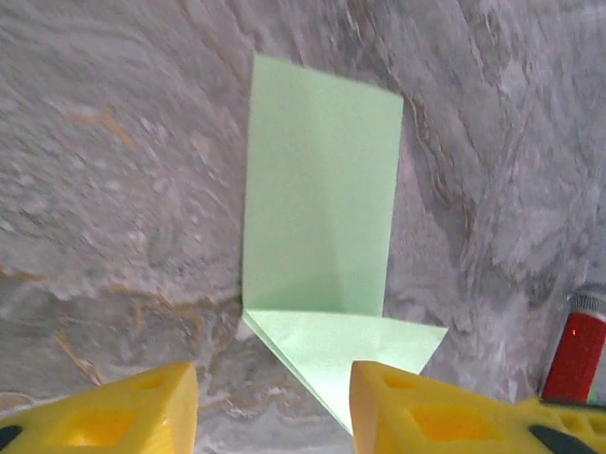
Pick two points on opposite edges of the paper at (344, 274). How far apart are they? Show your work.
Actual span ≈ 18.0 cm
Edge pixels: (344, 79), (344, 428)
Apparent span = 428 - 79 = 349 px
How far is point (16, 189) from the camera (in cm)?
11.4
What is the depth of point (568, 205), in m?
0.469
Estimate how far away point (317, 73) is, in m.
0.184
